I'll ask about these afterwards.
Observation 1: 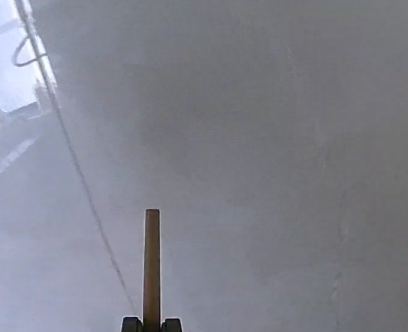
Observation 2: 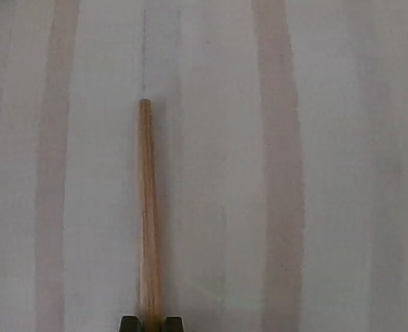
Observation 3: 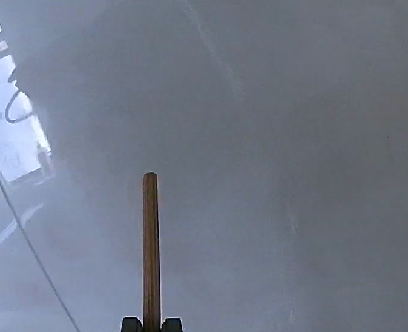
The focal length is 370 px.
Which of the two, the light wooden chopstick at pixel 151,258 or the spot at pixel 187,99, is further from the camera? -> The spot at pixel 187,99, by depth.
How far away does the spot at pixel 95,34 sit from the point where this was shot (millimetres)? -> Approximately 170 mm.
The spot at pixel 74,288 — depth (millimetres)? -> It's 214 mm away.
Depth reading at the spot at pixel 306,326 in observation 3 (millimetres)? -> I'd estimate 209 mm.
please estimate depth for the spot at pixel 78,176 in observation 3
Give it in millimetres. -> Somewhere near 192 mm.
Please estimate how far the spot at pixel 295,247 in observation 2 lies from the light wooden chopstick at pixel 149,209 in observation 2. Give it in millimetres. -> 49 mm or so.
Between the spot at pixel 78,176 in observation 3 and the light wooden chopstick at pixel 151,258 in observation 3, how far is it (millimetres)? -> Roughly 100 mm in a straight line.
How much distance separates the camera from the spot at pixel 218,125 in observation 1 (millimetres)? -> Roughly 222 mm from the viewpoint.
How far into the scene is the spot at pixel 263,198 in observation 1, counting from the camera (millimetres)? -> Roughly 240 mm.
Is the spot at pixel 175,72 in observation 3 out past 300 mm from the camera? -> nope
